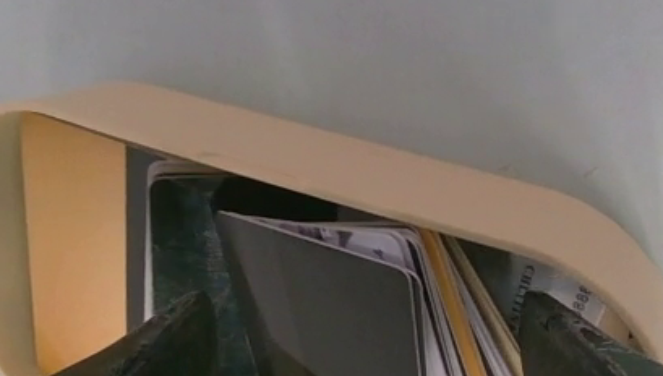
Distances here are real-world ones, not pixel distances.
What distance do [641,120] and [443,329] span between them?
0.208 ft

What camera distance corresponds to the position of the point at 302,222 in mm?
158

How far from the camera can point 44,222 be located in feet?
0.636

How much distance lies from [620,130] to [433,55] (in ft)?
0.153

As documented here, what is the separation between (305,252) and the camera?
0.153m

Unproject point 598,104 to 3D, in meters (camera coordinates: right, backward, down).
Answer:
(0.060, -0.153, -0.019)

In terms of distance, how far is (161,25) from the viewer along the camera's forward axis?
20.1 cm

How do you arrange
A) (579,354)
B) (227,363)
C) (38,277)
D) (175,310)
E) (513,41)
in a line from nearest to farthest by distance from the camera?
(579,354)
(175,310)
(513,41)
(227,363)
(38,277)

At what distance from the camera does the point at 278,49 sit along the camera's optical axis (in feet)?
0.612

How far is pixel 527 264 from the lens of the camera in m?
0.144

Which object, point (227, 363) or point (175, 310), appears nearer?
point (175, 310)

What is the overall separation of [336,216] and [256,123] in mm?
38

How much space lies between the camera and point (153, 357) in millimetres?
109

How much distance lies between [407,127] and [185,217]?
0.194ft

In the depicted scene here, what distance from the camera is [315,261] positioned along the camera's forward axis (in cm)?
15.3

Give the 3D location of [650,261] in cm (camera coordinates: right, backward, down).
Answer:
(7.5, -15.7, 1.7)

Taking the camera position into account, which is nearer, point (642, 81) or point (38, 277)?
point (642, 81)

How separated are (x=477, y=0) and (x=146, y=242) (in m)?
0.098

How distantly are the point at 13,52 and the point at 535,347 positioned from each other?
0.187 meters

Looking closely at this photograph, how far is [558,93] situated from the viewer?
6.18 inches

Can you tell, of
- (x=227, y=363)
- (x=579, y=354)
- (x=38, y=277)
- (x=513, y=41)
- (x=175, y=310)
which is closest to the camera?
(x=579, y=354)

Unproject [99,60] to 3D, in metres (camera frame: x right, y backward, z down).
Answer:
(-0.069, -0.215, -0.038)

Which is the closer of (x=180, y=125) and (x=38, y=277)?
(x=180, y=125)
